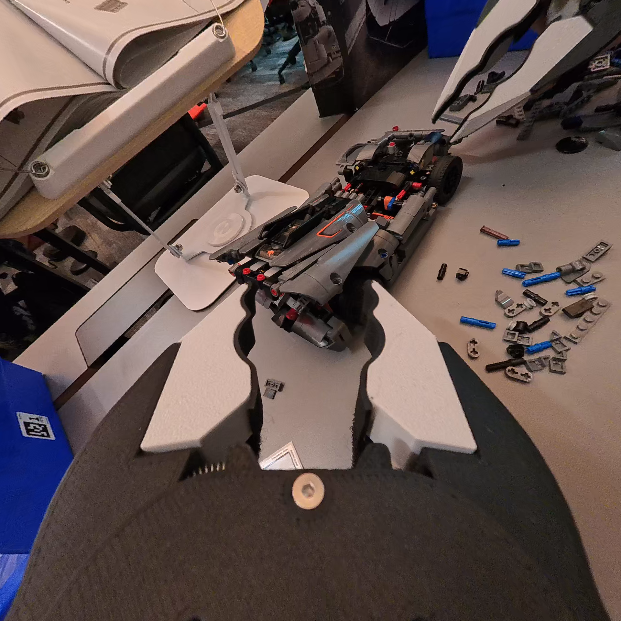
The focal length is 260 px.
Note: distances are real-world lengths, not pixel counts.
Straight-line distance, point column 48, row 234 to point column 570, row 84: 2.033 meters.
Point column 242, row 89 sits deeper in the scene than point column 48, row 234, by 1.480 meters.
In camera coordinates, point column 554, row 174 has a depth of 0.252 meters.
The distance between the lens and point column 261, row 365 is 0.257 meters.
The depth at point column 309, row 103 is 0.508 meters.
